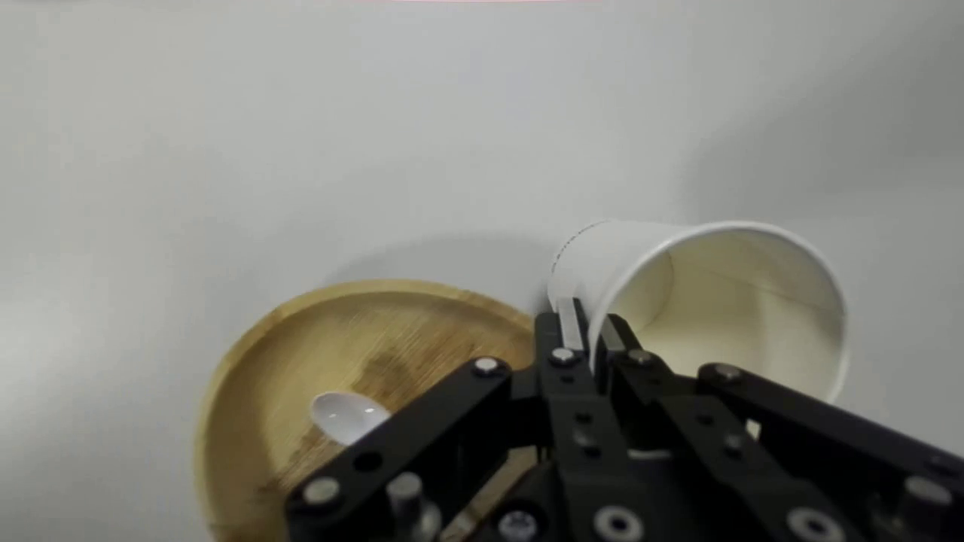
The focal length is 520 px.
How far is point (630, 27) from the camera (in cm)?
24.3
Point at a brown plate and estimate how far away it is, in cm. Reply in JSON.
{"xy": [301, 320], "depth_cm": 27.9}
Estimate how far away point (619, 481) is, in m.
0.08
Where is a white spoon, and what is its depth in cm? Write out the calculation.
Pixel: (342, 415)
Edge pixels: (321, 429), (367, 396)
Apparent size = √((367 − 321)² + (429 − 396)²) = 57 px
True size ≈ 3.3 cm
Depth = focal length × true size / apparent size = 520 × 3.3 / 57 = 30.1 cm
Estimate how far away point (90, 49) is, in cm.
24.9
